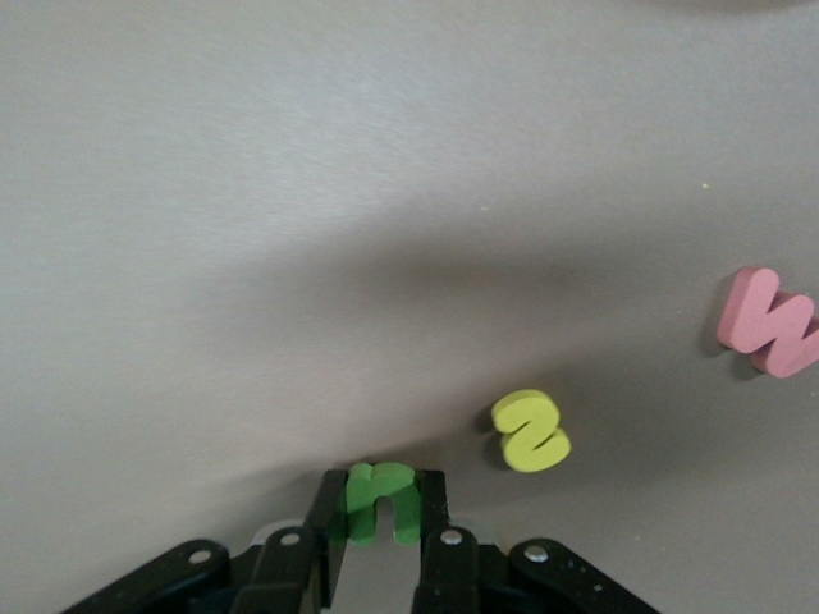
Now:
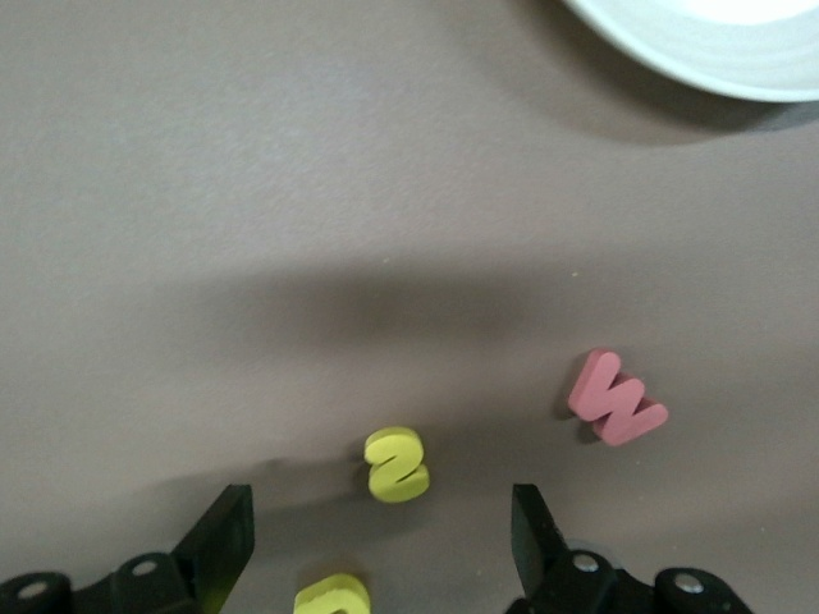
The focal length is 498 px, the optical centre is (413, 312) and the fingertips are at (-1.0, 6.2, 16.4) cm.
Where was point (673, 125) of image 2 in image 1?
out of view
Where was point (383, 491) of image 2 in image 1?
[520, 461]
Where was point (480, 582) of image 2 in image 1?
[640, 548]
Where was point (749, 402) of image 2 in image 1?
out of view
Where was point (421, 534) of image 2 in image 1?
[570, 501]
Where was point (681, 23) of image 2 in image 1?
out of view
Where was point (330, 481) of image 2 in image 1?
[460, 456]
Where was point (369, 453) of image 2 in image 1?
[499, 422]
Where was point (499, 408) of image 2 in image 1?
[637, 353]
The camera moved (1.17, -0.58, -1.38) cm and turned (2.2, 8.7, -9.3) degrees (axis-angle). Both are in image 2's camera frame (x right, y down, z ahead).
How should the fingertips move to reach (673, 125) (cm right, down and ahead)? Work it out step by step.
Match in image 1: out of view, so can't triangulate
Depth by eye ≈ 16.5 cm
Right of the camera = (x - centre x) * depth / focal length = (673 - 413) * 16.5 / 498 = 8.6 cm
Down from the camera = (y - centre y) * depth / focal length = (125 - 312) * 16.5 / 498 = -6.2 cm
Offset = (right, down, depth) - fingertips = (8.6, -6.2, 16.5) - (-1.0, 6.2, 16.4) = (9.6, -12.4, 0.1) cm
Would the fingertips close on that exact spot? no
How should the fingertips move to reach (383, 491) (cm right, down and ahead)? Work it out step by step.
Match in image 1: (520, 461)
Lens distortion: small
With the camera's turn undone = (520, 461) rotated by (-2.2, -8.7, 9.3) degrees = (417, 489)
Disparity in x = 417 - 383 = 34 px
Pixels from centre = 417 - 413 = 4 px
Depth = (focal length * move right - pixels from centre * move ahead) / disparity = (498 * 1.17 - 4 * (-1.38)) / 34 = (582.66 - (-5.52)) / 34 = 588.18 / 34 = 17.3 cm
Right of the camera = (x - centre x) * depth / focal length = (383 - 413) * 17.3 / 498 = -1.0 cm
Down from the camera = (y - centre y) * depth / focal length = (491 - 312) * 17.3 / 498 = 6.2 cm
Offset = (right, down, depth) - fingertips = (-1.0, 6.2, 17.3) - (-1.0, 6.2, 16.4) = (0.0, 0.0, 0.9) cm
Would the fingertips close on that exact spot? maybe
